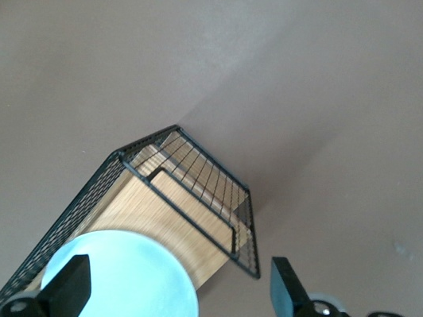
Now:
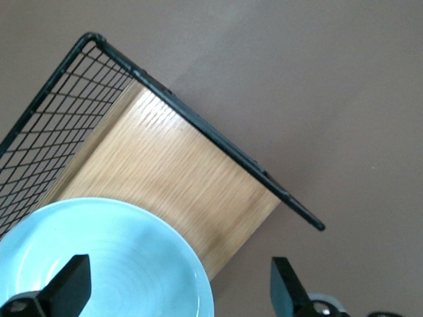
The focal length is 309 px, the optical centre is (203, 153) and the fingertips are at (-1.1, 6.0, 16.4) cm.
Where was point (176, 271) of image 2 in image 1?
[172, 281]
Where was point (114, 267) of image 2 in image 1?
[126, 278]
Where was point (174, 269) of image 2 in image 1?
[170, 280]
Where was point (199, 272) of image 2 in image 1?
[188, 283]
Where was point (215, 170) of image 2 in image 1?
[202, 215]
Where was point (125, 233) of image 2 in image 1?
[136, 255]
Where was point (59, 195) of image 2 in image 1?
[90, 225]
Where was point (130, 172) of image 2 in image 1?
[143, 211]
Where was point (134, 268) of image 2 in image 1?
[141, 279]
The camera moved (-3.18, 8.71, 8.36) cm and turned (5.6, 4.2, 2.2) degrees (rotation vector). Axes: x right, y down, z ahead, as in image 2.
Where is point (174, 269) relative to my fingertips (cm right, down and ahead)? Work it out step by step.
Same point in image 1: (170, 280)
Lens distortion: small
With the camera's turn undone = (170, 280) rotated by (-5.6, -4.2, -2.2) degrees = (151, 320)
Parallax in y = 320 − 269 = 51 px
Pixels from centre = 320 − 153 = 167 px
Depth = (focal length × move down − pixels from centre × move ahead) / parallax = (309 × 8.71 − 167 × 8.36) / 51 = (2691.39 − 1396.12) / 51 = 1295.27 / 51 = 25.4 cm
Right of the camera = (x − centre x) × depth / focal length = (174 − 203) × 25.4 / 309 = -2.4 cm
Down from the camera = (y − centre y) × depth / focal length = (269 − 153) × 25.4 / 309 = 9.5 cm
Offset = (right, down, depth) − fingertips = (-2.4, 9.5, 25.4) − (-1.1, 6.0, 16.4) = (-1.3, 3.5, 9.0) cm
Is that point where the fingertips would close? no
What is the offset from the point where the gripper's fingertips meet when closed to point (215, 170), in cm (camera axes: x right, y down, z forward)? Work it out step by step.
Same point in image 1: (202, 215)
Lens distortion: small
With the camera's turn undone = (202, 215) rotated by (-5.6, -4.2, -2.2) degrees = (182, 248)
Parallax in y = 248 − 170 = 78 px
Pixels from centre = 248 − 153 = 95 px
Depth = (focal length × move down − pixels from centre × move ahead) / parallax = (309 × 8.71 − 95 × 8.36) / 78 = (2691.39 − 794.2) / 78 = 1897.19 / 78 = 24.3 cm
Right of the camera = (x − centre x) × depth / focal length = (215 − 203) × 24.3 / 309 = 0.9 cm
Down from the camera = (y − centre y) × depth / focal length = (170 − 153) × 24.3 / 309 = 1.3 cm
Offset = (right, down, depth) − fingertips = (0.9, 1.3, 24.3) − (-1.1, 6.0, 16.4) = (2.0, -4.7, 7.9) cm
Is that point where the fingertips would close? no
